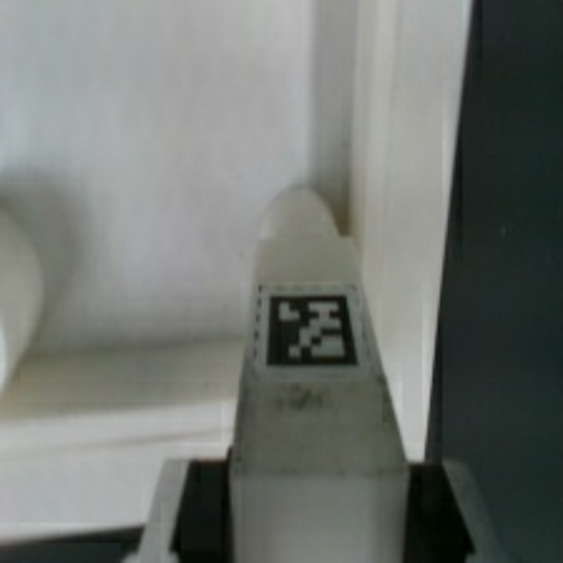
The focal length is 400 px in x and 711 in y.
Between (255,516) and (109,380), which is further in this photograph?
(109,380)

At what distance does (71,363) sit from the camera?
6.21 inches

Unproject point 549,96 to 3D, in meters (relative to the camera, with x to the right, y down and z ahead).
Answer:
(0.101, -0.039, 0.152)

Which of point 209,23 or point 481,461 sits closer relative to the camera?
point 209,23

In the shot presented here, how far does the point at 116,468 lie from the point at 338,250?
0.094m

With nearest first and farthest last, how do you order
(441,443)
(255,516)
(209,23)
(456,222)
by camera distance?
(255,516) → (209,23) → (456,222) → (441,443)

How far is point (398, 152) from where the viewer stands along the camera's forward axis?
123 mm

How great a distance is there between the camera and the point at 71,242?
150 mm

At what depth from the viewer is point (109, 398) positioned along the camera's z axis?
0.146 meters

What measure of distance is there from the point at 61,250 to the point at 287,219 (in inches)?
3.39

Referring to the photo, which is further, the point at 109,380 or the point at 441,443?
the point at 441,443

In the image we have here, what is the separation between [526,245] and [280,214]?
10.4 cm

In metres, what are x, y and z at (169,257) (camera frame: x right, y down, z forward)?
(-0.045, -0.004, 0.154)

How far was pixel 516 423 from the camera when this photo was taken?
0.185m

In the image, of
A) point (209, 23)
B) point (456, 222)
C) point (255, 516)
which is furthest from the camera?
point (456, 222)

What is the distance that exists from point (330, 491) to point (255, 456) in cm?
1.3

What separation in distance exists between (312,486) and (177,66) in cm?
10.5

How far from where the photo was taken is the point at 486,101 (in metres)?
0.150

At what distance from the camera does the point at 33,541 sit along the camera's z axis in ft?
0.591

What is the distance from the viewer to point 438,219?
0.129m

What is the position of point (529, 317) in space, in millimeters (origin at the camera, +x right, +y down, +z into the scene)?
(106, 10, 173)

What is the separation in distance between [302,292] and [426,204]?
5.6 cm

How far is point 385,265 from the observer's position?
13.2 centimetres
